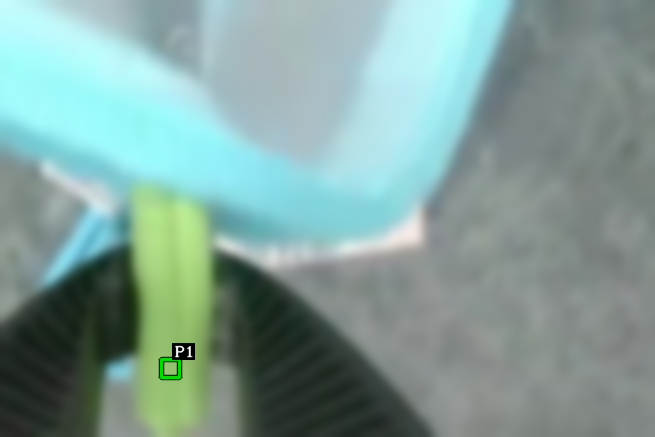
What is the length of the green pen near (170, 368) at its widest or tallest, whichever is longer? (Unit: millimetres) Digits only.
42
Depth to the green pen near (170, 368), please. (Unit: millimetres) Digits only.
122
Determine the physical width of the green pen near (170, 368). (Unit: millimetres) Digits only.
12
